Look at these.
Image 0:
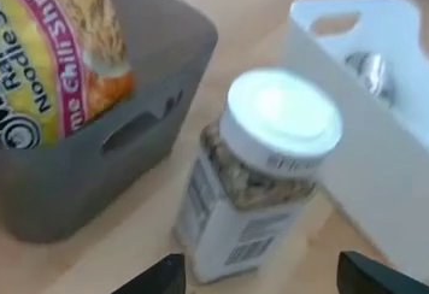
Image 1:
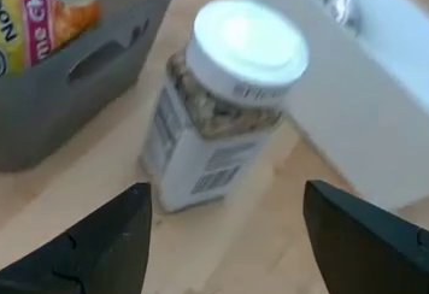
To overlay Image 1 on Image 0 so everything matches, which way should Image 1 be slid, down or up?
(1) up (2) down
(2) down
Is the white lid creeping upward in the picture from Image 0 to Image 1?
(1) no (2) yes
(2) yes
